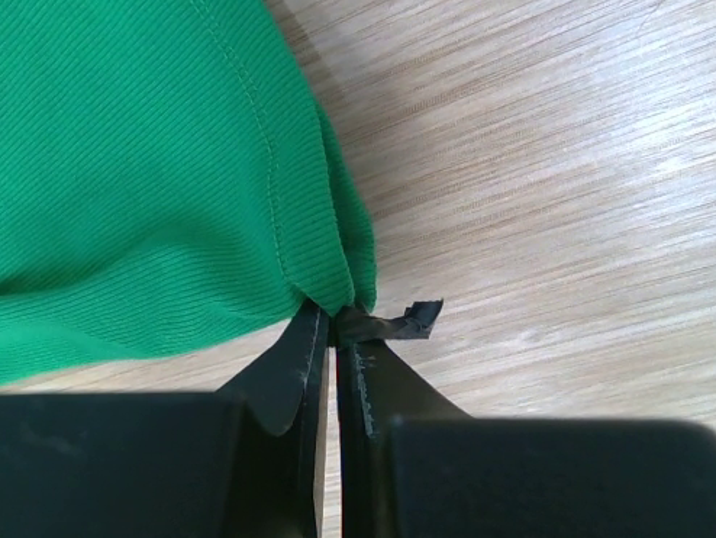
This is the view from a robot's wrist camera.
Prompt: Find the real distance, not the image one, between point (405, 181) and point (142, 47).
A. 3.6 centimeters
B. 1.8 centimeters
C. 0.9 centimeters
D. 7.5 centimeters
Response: D

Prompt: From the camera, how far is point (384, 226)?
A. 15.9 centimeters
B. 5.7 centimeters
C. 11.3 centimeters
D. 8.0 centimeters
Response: A

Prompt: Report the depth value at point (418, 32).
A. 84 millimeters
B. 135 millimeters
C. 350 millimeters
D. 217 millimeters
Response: B

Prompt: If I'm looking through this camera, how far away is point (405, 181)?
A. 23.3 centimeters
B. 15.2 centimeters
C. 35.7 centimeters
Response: B

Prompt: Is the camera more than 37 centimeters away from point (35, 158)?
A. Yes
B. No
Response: B

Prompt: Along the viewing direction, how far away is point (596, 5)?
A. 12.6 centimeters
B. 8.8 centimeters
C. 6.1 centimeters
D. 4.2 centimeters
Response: A

